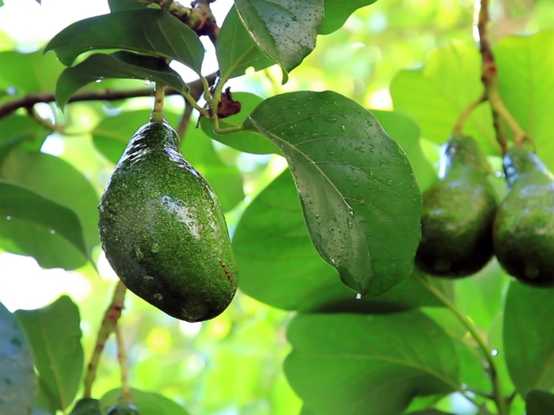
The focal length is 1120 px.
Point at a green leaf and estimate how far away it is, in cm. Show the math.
Position in the image: (299, 261)
Edge pixels: (239, 225), (441, 304)
Apparent span = √((441 − 239)² + (304 − 225)²) = 217 px
Physical span ≈ 15.2 cm
Distance = focal length × physical span ÷ apparent span = 1120 × 15.2 ÷ 217 = 78.5 cm
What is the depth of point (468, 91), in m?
0.927
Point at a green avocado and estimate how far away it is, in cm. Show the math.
Position in the image: (167, 229)
Edge pixels: (134, 134), (201, 320)
Apparent span = √((201 − 134)² + (320 − 134)²) = 198 px
Physical span ≈ 10.6 cm
Distance = focal length × physical span ÷ apparent span = 1120 × 10.6 ÷ 198 = 60.0 cm
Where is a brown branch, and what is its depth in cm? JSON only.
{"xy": [49, 97], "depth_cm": 84.2}
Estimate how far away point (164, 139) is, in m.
0.640
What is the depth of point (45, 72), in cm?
90.9
